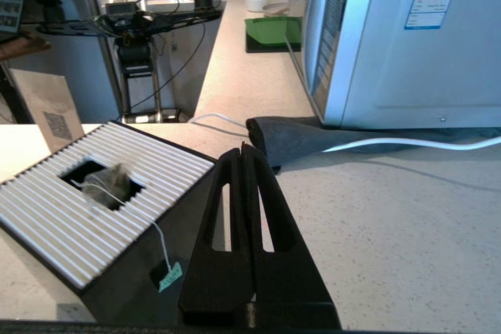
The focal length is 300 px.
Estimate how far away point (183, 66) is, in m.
1.50
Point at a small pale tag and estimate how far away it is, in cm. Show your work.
Pixel: (175, 274)
Endpoints: (159, 292), (180, 266)
Size in the image = sqrt((180 - 159)^2 + (292 - 266)^2) = 33 px
Physical size: about 2.5 cm
Distance = focal length * physical size / size in the image = 300 * 2.5 / 33 = 22.7 cm
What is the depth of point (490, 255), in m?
0.32
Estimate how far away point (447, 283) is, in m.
0.30
